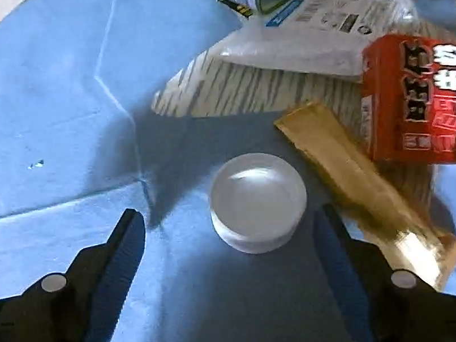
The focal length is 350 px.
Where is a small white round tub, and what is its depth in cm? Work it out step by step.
Position in the image: (259, 202)
Endpoints: (258, 153), (258, 253)
Span in the image = 253 - 153 = 100 px
Real span ≈ 3.9 cm
Depth = focal length · real span / span in the image = 350 · 3.9 / 100 = 13.7 cm
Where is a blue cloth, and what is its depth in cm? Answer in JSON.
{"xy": [22, 117], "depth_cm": 16.7}
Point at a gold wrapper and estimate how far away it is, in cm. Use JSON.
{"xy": [366, 190], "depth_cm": 13.1}
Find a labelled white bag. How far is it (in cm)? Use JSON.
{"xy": [327, 26], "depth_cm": 17.5}
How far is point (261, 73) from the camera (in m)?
0.184
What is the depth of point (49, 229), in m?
0.130
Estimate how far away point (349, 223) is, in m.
0.132
